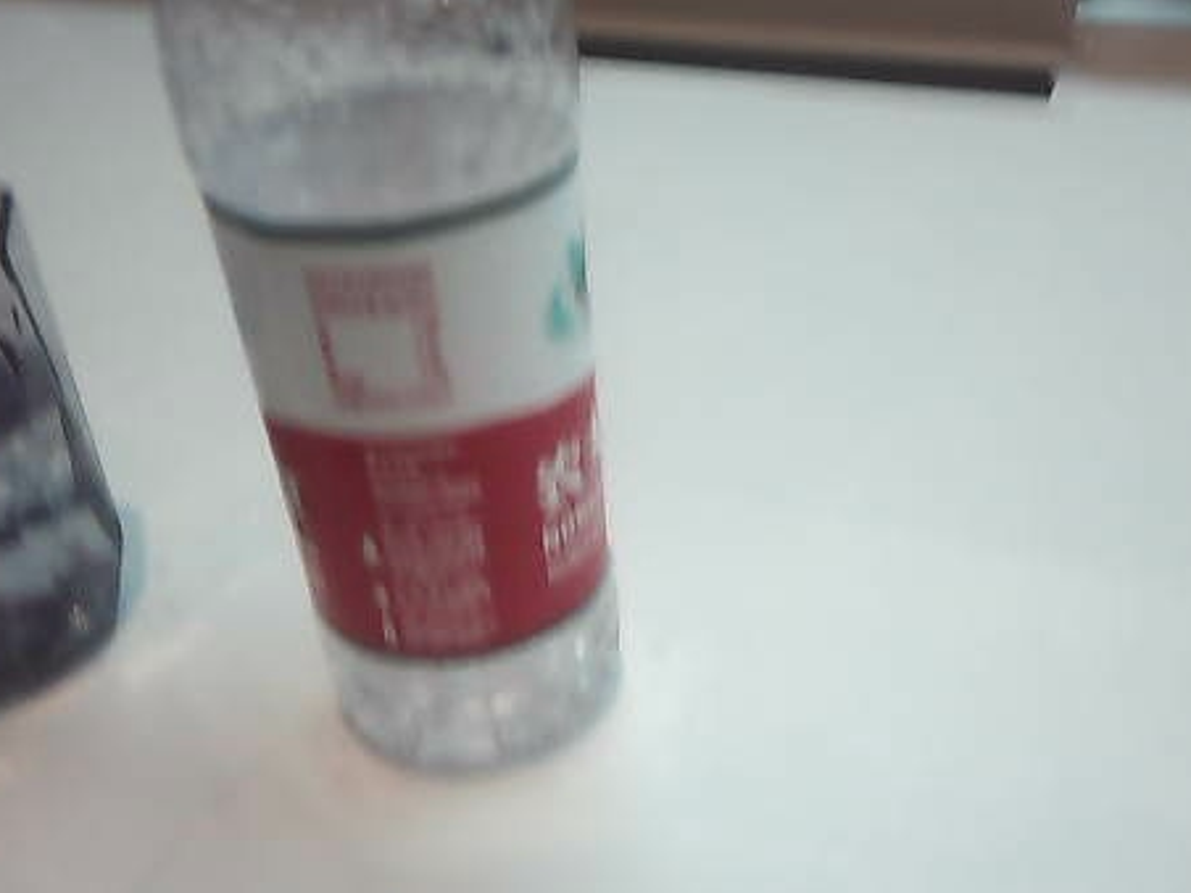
- Let's figure out how wide the red-and-white label located at 417,356 is.
- about 56 mm
